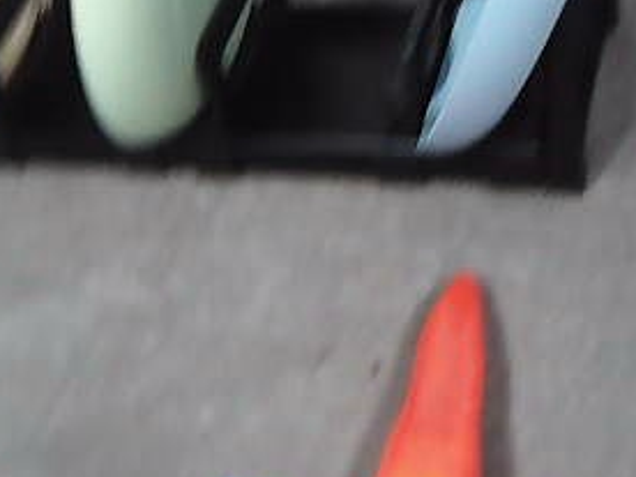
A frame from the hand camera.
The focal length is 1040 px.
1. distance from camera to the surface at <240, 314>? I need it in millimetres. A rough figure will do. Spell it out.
Four hundred sixty-nine millimetres.
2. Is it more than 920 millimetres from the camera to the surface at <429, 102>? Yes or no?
No.
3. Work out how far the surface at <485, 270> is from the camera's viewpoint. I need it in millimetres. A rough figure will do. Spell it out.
Four hundred fifty-three millimetres.
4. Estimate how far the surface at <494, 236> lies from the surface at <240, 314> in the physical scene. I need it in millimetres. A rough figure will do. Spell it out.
One hundred eighteen millimetres.
